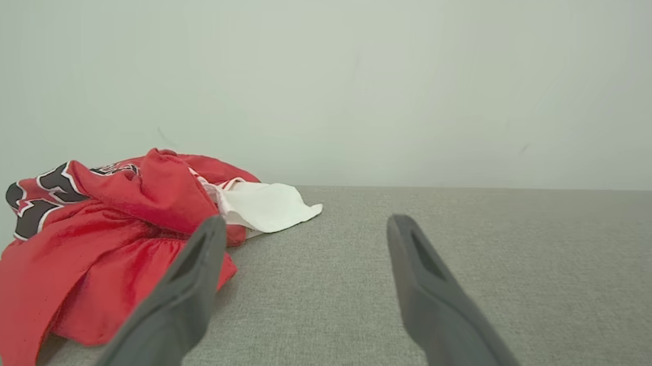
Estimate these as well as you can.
**Find the depth of the spot at pixel column 394, row 191. [mm]**
479

**Distance from the spot at pixel column 381, row 86 to the spot at pixel column 123, row 55? [mm]**
397

**Distance of the spot at pixel column 381, row 86 from the lens? [mm]**
603

**As seen in the photo, which lies farther from the camera: the spot at pixel column 433, row 353 or the spot at pixel column 488, row 42?**
spot at pixel column 488, row 42

**how far away is the spot at pixel column 399, row 79 from the camera in this shot
[mm]**
599

**From the camera, how far is the spot at pixel column 256, row 114? [mm]**
623

**The spot at pixel column 123, row 55 is how far from the camera? [mm]**
598

**Between the spot at pixel column 488, row 42 and the spot at pixel column 433, row 353, how far is it? [mm]**
591

